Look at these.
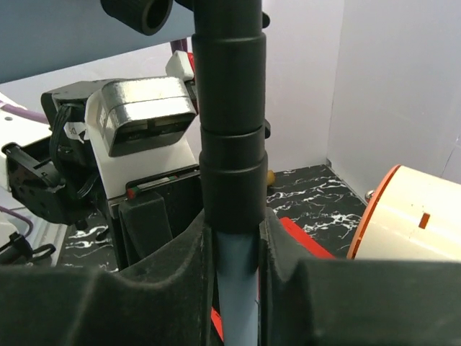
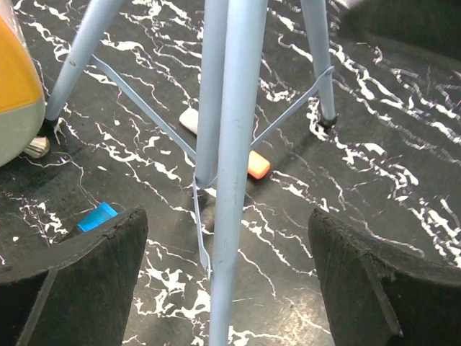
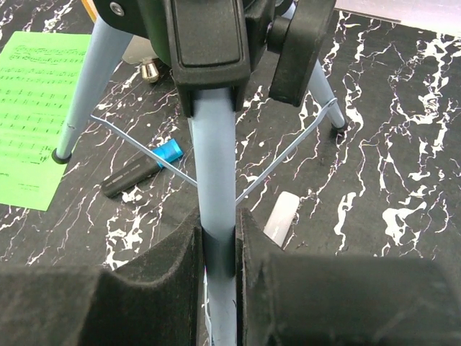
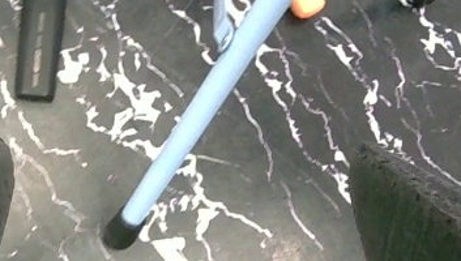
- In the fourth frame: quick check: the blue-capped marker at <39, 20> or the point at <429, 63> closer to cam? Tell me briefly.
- The nearer one is the blue-capped marker at <39, 20>.
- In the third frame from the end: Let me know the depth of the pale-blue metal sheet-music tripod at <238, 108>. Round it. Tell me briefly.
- I'd say 0.12 m.
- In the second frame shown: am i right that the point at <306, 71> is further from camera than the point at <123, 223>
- yes
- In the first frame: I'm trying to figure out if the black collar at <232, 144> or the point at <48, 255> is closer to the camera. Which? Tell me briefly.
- Should be the black collar at <232, 144>.
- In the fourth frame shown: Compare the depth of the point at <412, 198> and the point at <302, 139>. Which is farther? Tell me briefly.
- I'd go with the point at <302, 139>.
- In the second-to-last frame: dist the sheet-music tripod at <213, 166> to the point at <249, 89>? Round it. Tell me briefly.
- That's roughly 0.35 m.
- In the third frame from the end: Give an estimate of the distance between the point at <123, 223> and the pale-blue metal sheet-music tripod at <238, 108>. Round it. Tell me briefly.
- My estimate is 0.06 m.
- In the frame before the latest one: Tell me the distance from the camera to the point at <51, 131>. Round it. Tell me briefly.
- Somewhere near 0.44 m.
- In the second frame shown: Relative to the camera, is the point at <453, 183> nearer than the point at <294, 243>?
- no
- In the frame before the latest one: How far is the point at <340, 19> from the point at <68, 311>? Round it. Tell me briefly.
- Roughly 0.52 m.
